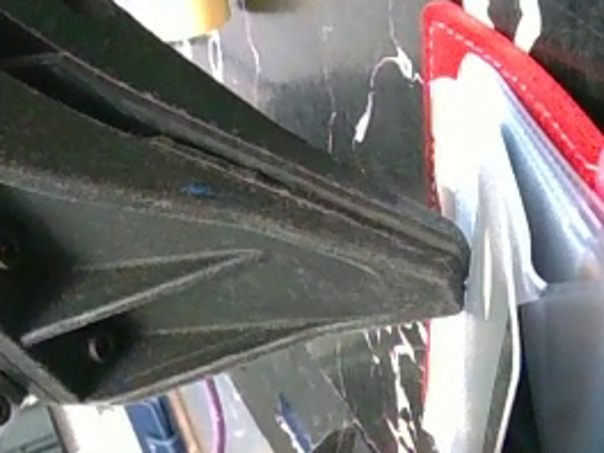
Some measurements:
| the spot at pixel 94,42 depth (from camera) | 153 millimetres |
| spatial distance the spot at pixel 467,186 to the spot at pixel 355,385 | 149 millimetres |
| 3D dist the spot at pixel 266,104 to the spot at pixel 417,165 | 96 millimetres |
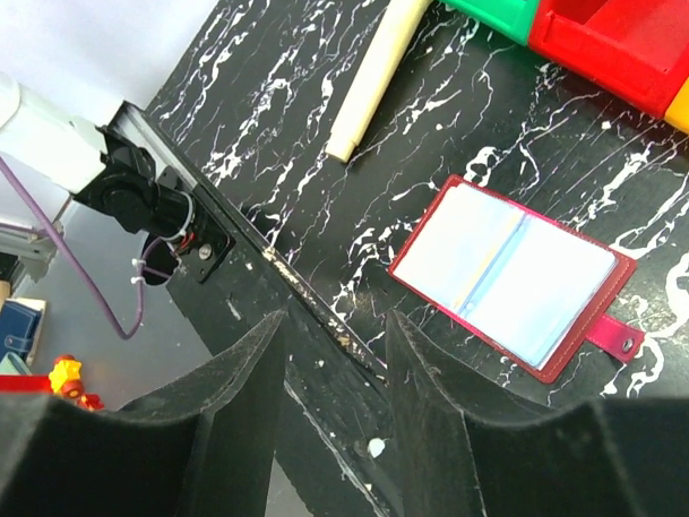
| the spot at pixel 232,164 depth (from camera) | 560 millimetres |
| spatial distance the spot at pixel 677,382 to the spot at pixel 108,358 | 622 millimetres |
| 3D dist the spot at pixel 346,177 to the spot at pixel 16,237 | 616 millimetres |
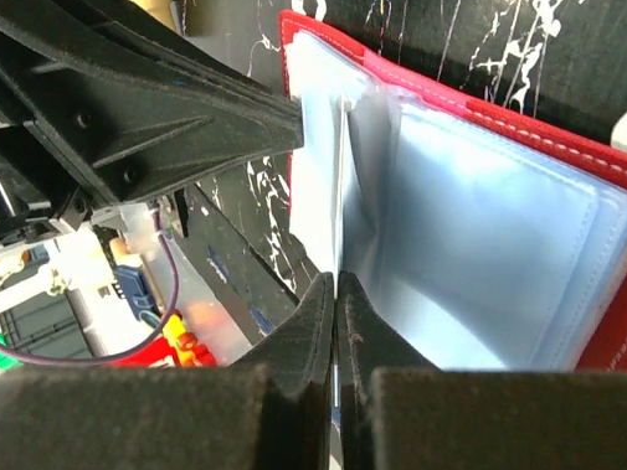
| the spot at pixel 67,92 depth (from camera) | 168 millimetres |
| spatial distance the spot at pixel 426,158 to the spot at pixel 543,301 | 47 millimetres |
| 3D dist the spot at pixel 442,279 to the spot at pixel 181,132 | 110 millimetres |
